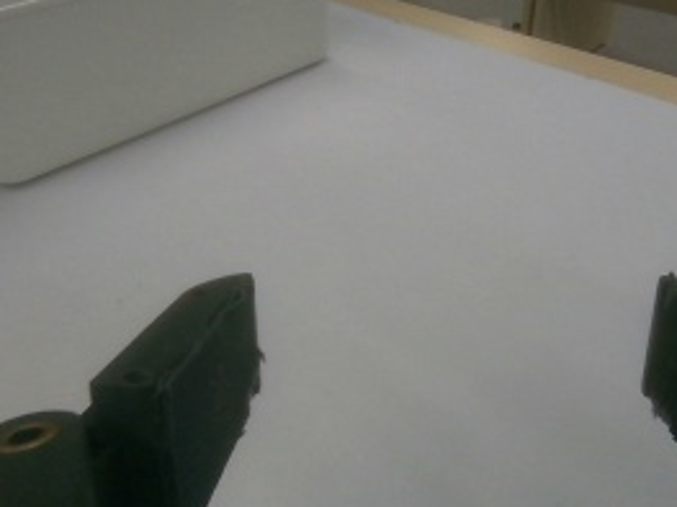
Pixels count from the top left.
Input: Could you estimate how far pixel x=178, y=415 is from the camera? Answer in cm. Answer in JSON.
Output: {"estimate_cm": 6.8}
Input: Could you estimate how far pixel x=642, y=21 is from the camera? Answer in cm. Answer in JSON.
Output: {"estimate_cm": 209.3}
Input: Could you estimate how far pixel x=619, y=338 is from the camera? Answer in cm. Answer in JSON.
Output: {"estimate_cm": 22.4}
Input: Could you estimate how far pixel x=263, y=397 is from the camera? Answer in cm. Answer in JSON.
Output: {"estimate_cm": 22.2}
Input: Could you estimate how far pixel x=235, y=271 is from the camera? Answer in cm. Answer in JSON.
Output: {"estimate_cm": 28.1}
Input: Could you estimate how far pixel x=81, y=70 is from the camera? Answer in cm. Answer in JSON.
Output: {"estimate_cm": 33.8}
